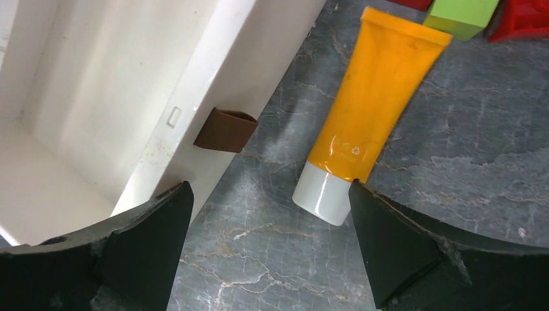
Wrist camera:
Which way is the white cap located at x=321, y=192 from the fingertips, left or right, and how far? I'd say 0.029m right.
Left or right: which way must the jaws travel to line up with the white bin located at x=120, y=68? I'm going with left.
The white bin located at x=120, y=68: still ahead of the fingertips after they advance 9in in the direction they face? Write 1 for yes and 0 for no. 0
